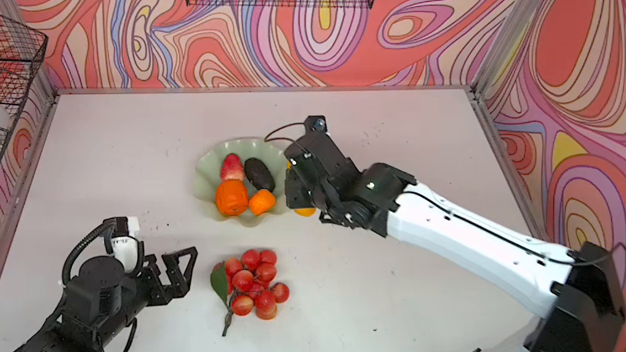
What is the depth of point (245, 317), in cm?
82.2
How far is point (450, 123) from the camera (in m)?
1.175
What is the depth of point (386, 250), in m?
0.941
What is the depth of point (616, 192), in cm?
81.4
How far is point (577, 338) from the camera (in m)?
0.419
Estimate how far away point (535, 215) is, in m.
1.043
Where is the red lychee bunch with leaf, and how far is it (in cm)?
(247, 284), 82.5 cm
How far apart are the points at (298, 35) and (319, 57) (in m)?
0.091
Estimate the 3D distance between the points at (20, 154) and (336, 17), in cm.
85.9
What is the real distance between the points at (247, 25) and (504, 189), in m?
0.722
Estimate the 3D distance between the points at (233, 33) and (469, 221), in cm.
79.3
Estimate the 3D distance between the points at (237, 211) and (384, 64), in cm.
59.3
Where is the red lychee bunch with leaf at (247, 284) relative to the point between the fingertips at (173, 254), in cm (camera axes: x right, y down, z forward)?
12.5, 7.0, 5.4
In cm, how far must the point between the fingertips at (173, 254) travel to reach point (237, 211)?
22.1
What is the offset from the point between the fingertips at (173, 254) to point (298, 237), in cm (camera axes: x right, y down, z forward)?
23.5, 1.7, 19.8
